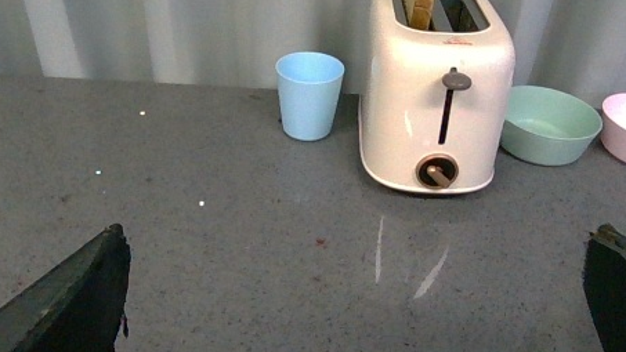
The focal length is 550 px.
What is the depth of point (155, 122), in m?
0.669
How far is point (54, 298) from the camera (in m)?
0.077
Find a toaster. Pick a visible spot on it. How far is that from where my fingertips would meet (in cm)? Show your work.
Where the fingertips would meet: at (353, 245), depth ≈ 10.2 cm
Toaster: at (438, 80), depth ≈ 48.0 cm
Ahead = object depth - fingertip depth = 48.0 - 10.2 = 37.8 cm
Right of the fingertips ≈ 10.7 cm
Down from the fingertips ≈ -6.4 cm
Total distance = √(ahead² + right² + down²) = √(37.8² + 10.7² + (-6.4)²) = 39.8 cm
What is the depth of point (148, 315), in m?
0.422
